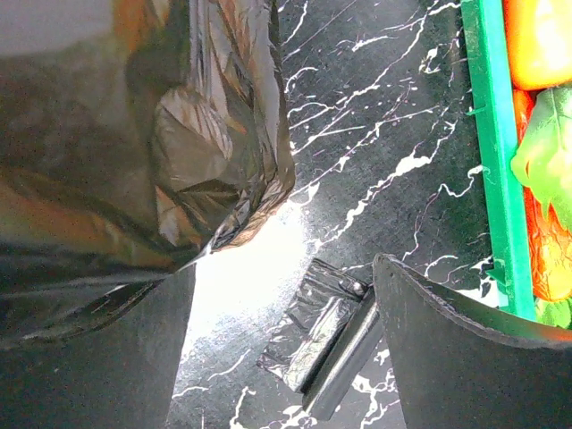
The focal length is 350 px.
Q: Give the lateral move that would center the gripper on the orange vegetable at (539, 24).
A: 0.141 m right.
Q: Right or left: which way to slide the gripper toward the green leaf at (541, 164)?
A: Right.
